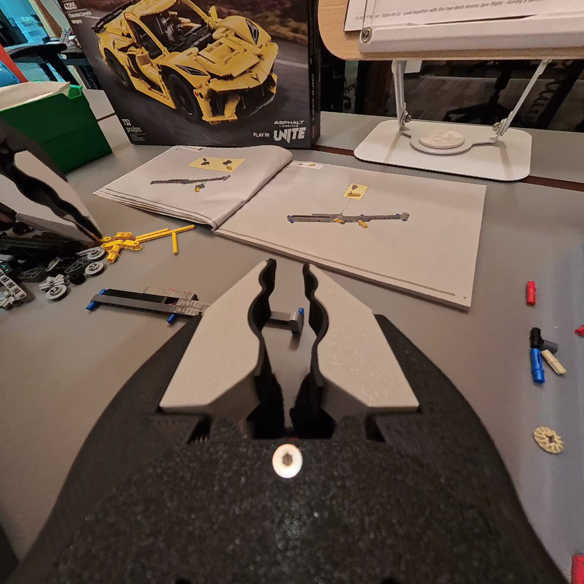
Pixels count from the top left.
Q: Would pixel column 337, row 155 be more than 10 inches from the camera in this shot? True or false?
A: True
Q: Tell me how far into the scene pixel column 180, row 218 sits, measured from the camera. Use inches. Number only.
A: 12.2
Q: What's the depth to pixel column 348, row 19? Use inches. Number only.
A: 10.8
